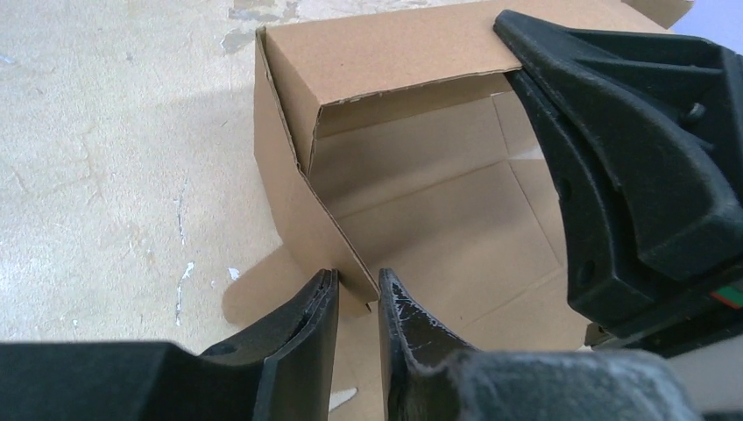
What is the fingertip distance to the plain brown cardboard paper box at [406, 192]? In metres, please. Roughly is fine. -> roughly 0.11m
